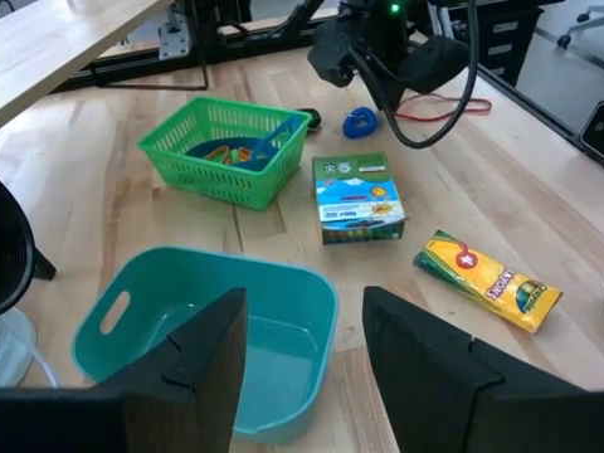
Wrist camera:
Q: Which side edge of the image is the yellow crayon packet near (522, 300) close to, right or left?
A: right
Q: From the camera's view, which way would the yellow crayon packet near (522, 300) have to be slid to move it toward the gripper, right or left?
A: left
